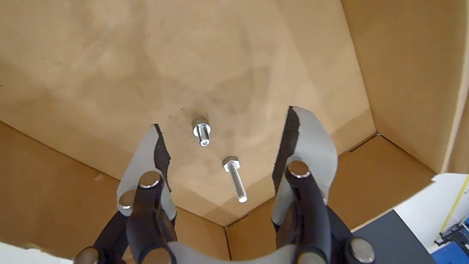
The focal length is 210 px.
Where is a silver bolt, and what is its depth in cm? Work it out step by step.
Location: (231, 163)
Endpoints: (229, 156), (239, 202)
Apparent span = sqrt((239 - 229)**2 + (202 - 156)**2) = 47 px
True span ~ 3.8 cm
Distance from the camera = focal length * true span / apparent span = 210 * 3.8 / 47 = 17.0 cm
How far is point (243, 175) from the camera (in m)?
0.198
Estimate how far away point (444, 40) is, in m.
0.088
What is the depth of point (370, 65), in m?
0.145
